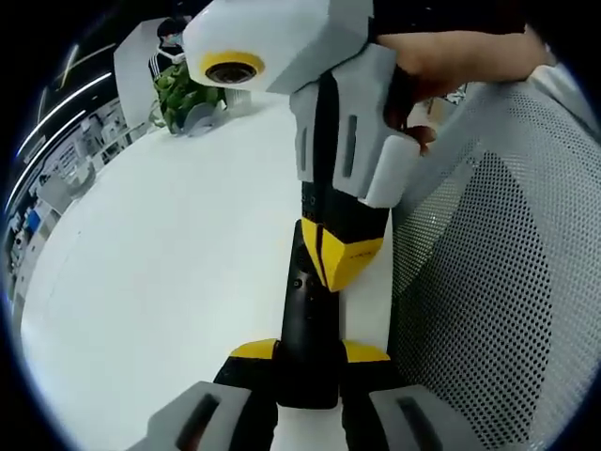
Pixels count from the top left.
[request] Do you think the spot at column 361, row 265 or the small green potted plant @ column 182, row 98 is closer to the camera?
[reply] the spot at column 361, row 265
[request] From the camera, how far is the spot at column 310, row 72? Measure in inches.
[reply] approx. 2.9 in
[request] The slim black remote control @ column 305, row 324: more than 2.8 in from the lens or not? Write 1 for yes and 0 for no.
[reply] 1
